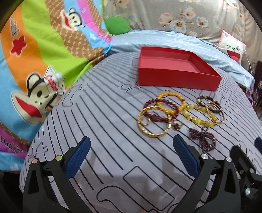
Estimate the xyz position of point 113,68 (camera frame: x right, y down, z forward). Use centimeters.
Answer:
(-6.4, -13.5, 34.0)

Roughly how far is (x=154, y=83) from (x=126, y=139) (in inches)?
5.97

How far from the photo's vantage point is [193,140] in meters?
0.14

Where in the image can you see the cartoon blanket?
[33, 57]

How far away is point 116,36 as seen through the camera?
757mm

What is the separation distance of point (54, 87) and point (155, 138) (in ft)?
1.16

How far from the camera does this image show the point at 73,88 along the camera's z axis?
0.27 meters

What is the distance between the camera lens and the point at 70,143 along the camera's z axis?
151 millimetres

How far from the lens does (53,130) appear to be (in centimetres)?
17.0

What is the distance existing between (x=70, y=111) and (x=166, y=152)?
0.708 ft

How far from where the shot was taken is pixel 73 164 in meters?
0.07

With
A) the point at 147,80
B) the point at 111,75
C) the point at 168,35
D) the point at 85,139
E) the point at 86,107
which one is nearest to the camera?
the point at 85,139

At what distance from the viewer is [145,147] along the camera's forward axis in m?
0.14

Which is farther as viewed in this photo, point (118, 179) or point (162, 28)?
point (162, 28)

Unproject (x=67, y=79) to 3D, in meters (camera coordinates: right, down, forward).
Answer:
(-0.244, -0.105, 0.323)

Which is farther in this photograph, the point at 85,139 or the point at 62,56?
the point at 62,56

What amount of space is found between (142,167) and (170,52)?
0.43m

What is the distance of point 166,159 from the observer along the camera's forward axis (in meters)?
0.13
